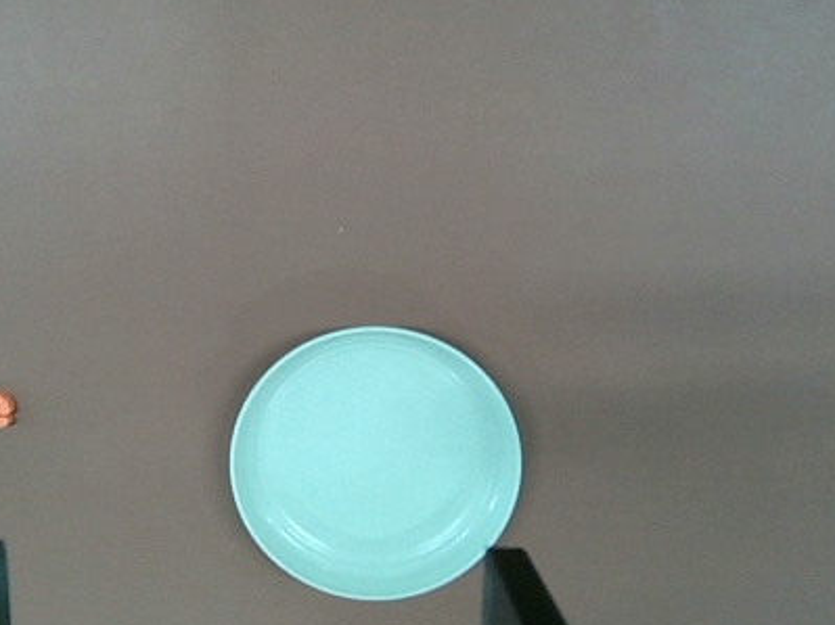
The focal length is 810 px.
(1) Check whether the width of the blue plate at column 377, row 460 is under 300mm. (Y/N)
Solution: Y
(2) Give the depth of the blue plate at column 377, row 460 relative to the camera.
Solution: 570mm
